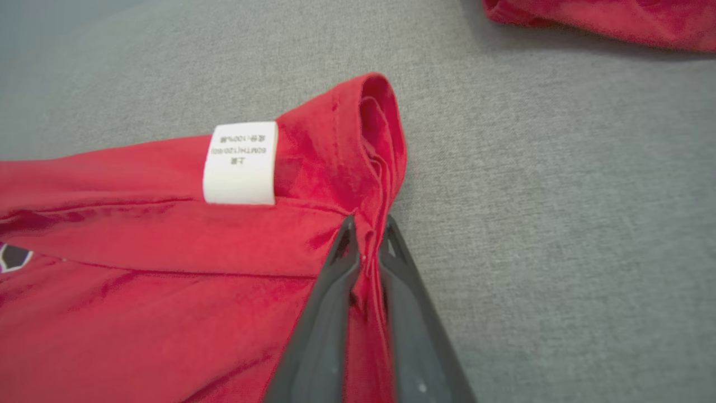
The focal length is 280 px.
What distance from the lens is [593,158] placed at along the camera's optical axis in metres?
0.114

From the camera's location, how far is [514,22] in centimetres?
14.4

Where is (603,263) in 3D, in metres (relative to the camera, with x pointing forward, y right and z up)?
(0.098, 0.090, -0.023)

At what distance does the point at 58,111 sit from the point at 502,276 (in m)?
0.319

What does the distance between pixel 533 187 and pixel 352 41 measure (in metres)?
0.134

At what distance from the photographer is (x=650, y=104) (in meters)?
0.120

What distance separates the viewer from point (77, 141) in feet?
0.583

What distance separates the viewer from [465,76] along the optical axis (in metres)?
0.143

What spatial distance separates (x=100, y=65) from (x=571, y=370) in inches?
14.24

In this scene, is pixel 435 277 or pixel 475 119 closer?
pixel 435 277

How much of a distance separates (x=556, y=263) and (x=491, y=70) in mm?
100

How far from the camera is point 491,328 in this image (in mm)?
97

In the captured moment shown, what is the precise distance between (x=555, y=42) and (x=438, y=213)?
0.388 feet

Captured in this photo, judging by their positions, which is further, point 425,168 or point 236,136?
point 425,168

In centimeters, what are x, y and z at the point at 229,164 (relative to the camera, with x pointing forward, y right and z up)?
(10.4, -4.8, 1.3)

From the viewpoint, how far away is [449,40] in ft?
0.516

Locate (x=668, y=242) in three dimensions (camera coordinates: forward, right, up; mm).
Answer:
(97, 115, -16)

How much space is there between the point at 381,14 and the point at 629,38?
0.135 m

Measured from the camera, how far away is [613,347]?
88 mm

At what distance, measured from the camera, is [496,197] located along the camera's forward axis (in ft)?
0.375
